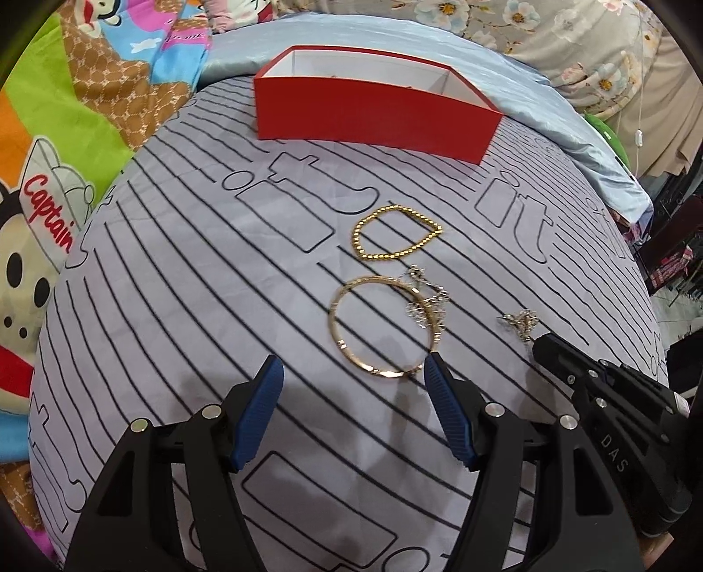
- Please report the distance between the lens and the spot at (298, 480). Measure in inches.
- 4.0 inches
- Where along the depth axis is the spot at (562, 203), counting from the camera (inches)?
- 9.5 inches
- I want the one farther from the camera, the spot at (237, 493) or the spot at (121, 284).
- the spot at (121, 284)
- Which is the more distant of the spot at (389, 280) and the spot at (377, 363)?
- the spot at (389, 280)
